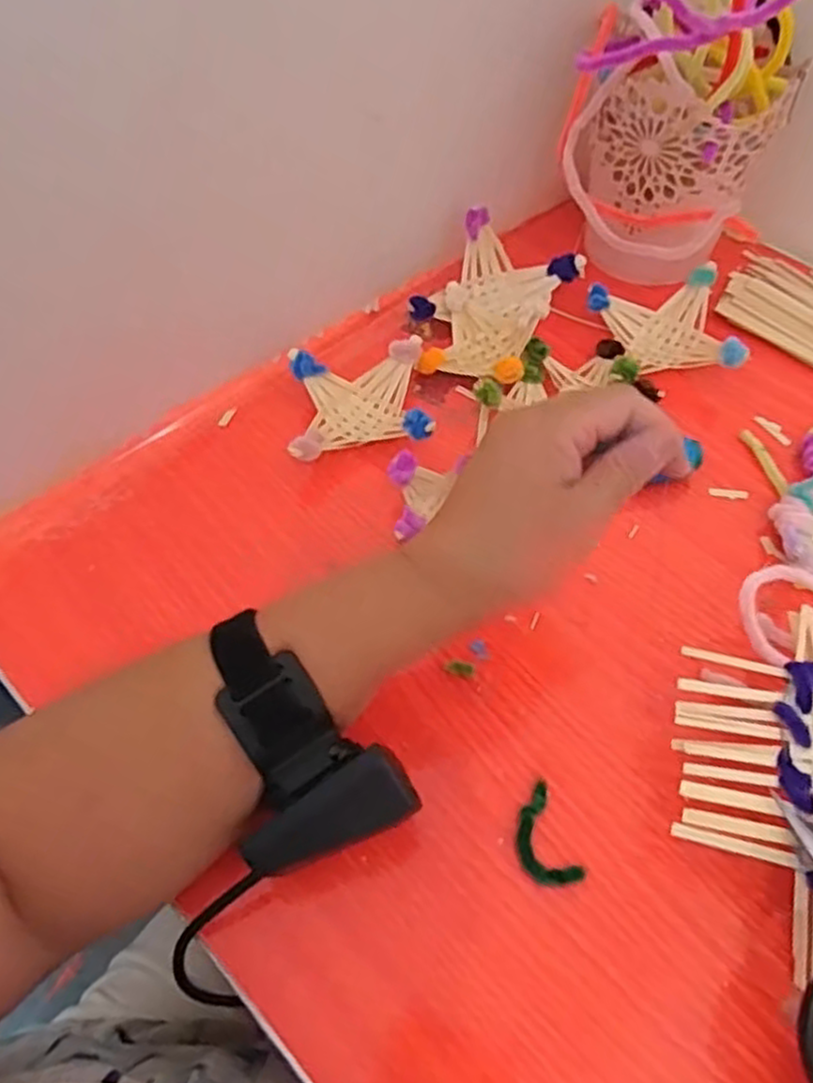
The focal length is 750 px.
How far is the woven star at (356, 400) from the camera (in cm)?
46.3
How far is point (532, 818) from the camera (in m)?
0.33
